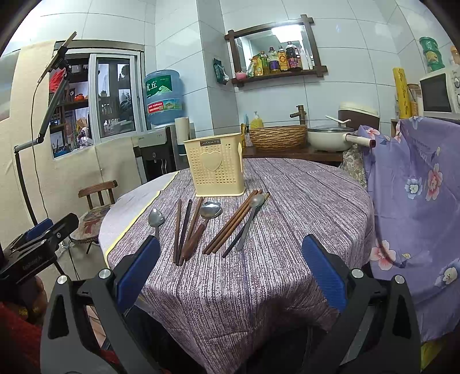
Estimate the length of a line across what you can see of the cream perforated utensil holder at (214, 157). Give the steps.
True size ≈ 13.6 cm
Edges: (190, 170), (242, 163)
Apparent size = sqrt((242 - 190)^2 + (170 - 163)^2) = 52 px
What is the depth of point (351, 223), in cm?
24.9
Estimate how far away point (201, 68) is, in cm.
100.6
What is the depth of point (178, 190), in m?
0.545
